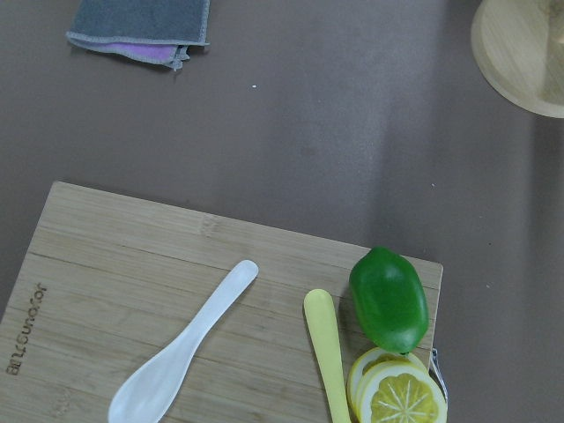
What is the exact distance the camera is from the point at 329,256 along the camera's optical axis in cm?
32.2

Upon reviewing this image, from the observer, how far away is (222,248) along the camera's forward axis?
0.33 metres

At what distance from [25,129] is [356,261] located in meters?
0.33

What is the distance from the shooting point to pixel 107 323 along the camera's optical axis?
31.9 cm

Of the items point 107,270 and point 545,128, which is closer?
point 107,270

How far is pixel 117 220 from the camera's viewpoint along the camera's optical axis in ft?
1.11

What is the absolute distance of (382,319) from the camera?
0.875ft

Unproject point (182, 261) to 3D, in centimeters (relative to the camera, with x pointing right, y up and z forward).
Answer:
(-8.0, -4.1, 32.7)

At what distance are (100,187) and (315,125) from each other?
0.20 meters

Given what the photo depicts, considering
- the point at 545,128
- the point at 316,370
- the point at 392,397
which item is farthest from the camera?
the point at 545,128

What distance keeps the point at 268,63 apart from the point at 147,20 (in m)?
0.12

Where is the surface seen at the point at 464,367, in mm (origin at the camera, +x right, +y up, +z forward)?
(138, -120, 310)

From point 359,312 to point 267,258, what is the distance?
0.280 feet

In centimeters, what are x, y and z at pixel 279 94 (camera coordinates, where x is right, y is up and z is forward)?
(-0.3, 10.7, 37.6)

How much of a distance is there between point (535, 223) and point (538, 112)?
0.330ft

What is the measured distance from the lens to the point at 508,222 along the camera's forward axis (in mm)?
336

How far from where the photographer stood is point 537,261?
32.7 centimetres

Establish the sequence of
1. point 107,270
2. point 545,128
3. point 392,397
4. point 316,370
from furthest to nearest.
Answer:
point 545,128 → point 107,270 → point 316,370 → point 392,397

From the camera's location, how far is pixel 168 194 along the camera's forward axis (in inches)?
14.05

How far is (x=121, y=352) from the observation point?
313 mm

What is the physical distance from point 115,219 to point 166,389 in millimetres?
141

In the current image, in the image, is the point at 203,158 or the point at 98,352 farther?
the point at 203,158

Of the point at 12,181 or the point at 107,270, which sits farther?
the point at 12,181
